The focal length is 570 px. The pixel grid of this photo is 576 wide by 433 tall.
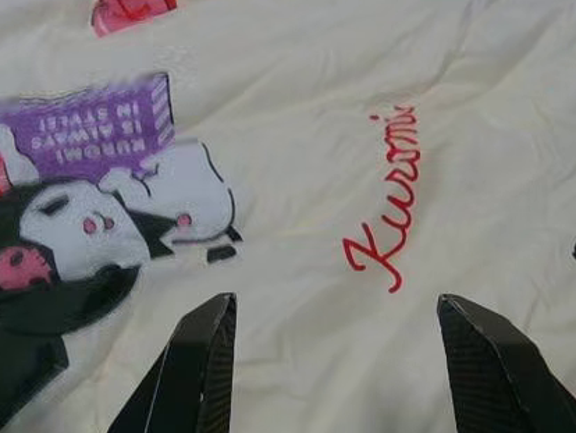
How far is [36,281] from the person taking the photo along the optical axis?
0.363 metres

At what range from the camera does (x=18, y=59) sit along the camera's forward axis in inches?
17.59

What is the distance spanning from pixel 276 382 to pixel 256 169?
5.47 inches

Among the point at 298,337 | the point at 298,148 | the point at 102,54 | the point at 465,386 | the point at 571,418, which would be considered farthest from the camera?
the point at 102,54

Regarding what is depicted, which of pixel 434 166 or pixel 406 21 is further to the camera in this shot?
pixel 406 21

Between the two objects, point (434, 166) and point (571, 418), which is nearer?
point (571, 418)

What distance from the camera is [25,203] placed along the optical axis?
387 mm

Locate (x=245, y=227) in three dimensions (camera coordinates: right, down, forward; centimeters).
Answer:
(-2.7, 0.7, 35.7)

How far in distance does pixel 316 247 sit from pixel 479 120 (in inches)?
5.51

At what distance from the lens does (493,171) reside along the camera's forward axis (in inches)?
14.10

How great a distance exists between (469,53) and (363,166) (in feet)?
0.392

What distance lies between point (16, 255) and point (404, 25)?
12.46 inches

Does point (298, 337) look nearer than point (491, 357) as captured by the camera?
No

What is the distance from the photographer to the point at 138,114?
1.333 feet

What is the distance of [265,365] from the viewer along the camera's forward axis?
1.041ft

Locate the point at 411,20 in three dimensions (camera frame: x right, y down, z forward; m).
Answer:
(0.091, -0.145, 0.427)

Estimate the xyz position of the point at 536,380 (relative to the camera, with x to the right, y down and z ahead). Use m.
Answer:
(0.035, 0.023, 0.078)

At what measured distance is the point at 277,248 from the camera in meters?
0.348

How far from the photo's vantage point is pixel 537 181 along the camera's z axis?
35.1 cm

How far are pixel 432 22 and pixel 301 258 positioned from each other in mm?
209

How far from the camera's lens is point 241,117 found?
39.8 cm

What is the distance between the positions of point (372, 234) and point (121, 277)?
6.19 inches

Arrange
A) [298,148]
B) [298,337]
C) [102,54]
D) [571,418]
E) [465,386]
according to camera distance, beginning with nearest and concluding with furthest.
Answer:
[571,418], [465,386], [298,337], [298,148], [102,54]
